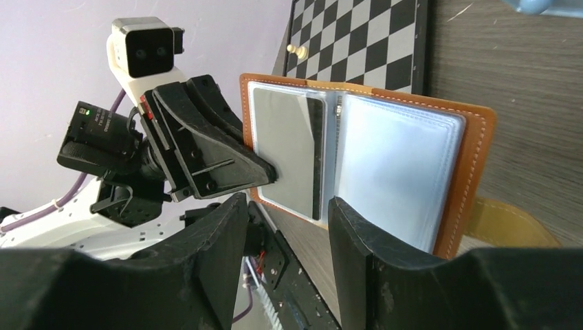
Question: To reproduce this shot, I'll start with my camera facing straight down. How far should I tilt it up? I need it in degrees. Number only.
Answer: 60

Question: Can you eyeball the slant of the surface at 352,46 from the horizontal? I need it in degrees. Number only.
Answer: 0

